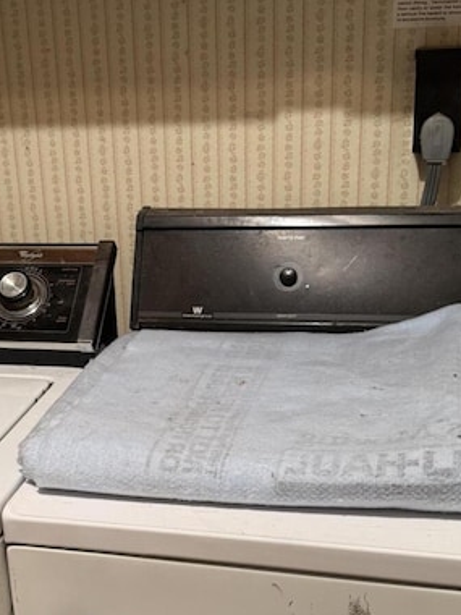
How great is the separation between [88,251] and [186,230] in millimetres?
146

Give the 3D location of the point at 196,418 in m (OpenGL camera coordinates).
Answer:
(-0.04, -0.12, -1.10)

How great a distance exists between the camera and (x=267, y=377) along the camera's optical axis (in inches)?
47.8

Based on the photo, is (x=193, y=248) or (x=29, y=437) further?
(x=193, y=248)

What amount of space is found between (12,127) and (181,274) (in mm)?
424

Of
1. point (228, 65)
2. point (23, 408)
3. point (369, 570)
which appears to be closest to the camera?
point (369, 570)

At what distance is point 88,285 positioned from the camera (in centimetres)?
142

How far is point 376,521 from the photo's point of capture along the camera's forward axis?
0.97 metres

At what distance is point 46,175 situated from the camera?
1.65 m

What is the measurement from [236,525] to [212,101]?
0.80 meters

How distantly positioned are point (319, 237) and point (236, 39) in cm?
34

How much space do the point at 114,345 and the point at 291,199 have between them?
1.35ft

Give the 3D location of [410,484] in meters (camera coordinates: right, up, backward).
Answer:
(0.17, -0.17, -0.96)

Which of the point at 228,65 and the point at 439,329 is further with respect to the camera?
the point at 228,65

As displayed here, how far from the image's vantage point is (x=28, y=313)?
142 centimetres

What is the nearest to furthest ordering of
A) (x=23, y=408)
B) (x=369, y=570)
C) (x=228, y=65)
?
(x=369, y=570) → (x=23, y=408) → (x=228, y=65)

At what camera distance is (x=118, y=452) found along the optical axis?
102 cm

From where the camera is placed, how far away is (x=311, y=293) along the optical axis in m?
1.41

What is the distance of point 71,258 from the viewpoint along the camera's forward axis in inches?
56.8

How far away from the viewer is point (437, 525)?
37.8 inches

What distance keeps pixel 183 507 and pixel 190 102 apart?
2.53 feet

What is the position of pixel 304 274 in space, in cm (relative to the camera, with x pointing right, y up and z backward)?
(10, 4, -142)

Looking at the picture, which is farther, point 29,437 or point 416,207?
point 416,207
